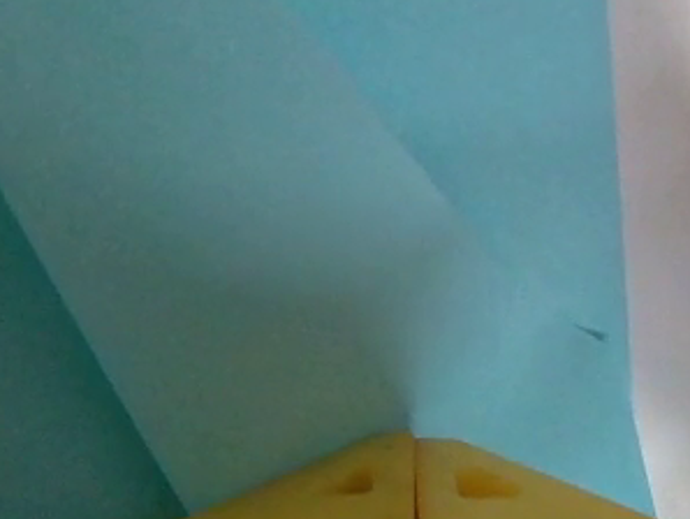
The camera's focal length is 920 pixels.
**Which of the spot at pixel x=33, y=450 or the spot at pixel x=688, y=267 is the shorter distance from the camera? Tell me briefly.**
It's the spot at pixel x=33, y=450.

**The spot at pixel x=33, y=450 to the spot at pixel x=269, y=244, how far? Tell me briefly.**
0.025 m

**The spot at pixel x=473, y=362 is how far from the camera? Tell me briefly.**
Approximately 0.100 m.

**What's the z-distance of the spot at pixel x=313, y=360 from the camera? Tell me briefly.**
That's 0.087 m.

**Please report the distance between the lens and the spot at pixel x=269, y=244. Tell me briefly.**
0.082 m or so.

